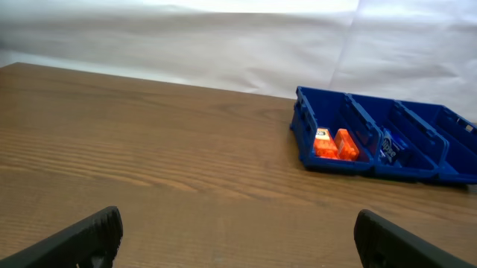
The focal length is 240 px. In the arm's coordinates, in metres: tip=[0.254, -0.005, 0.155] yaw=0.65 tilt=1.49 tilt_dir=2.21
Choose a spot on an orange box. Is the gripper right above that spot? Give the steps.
Orange box: at (348, 152)
Where the gripper would land: below the picture
Error right in the picture ≈ 0.178 m
Error up in the picture ≈ 0.247 m
Picture right, in the arm's axes = (cos(yaw), sin(yaw)) = (cos(0.65), sin(0.65)) = (0.796, 0.605)
Picture up, in the arm's axes = (-sin(yaw), cos(yaw)) = (-0.605, 0.796)
Move = error right * picture right + error up * picture up = 0.178 * (0.796, 0.605) + 0.247 * (-0.605, 0.796) = (-0.008, 0.304) m
Target = tip + move = (0.254, -0.005) + (-0.008, 0.304) = (0.246, 0.299) m
Length of the move = sqrt((-0.008)^2 + 0.304^2) = 0.304 m
Lined up (within 0.02 m)? 0.304 >= 0.02, so no
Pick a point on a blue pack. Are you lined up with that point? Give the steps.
Blue pack: at (395, 152)
Where the gripper would land: below the picture
Error right in the picture ≈ 0.275 m
Error up in the picture ≈ 0.283 m
Picture right, in the arm's axes = (cos(yaw), sin(yaw)) = (cos(0.65), sin(0.65)) = (0.796, 0.605)
Picture up, in the arm's axes = (-sin(yaw), cos(yaw)) = (-0.605, 0.796)
Move = error right * picture right + error up * picture up = 0.275 * (0.796, 0.605) + 0.283 * (-0.605, 0.796) = (0.048, 0.392) m
Target = tip + move = (0.254, -0.005) + (0.048, 0.392) = (0.302, 0.387) m
Length of the move = sqrt(0.048^2 + 0.392^2) = 0.395 m
Lined up (within 0.02 m)? 0.395 >= 0.02, so no
